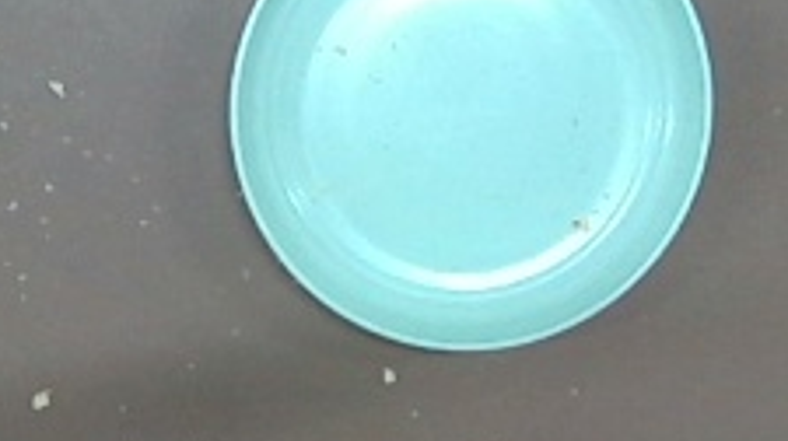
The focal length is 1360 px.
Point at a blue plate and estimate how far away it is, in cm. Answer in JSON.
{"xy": [471, 71], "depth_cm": 56.9}
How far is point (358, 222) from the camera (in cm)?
57.7
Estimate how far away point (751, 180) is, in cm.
58.9
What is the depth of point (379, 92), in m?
0.569
